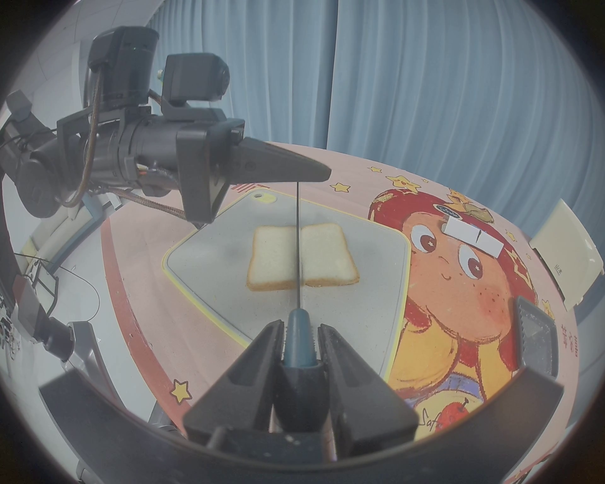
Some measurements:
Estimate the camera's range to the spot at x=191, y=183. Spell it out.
seven centimetres

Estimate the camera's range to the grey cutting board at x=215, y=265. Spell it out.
sixteen centimetres

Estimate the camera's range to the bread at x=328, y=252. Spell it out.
sixteen centimetres

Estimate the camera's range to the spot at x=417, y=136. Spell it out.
sixty-one centimetres

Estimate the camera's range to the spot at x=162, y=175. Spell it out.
eight centimetres

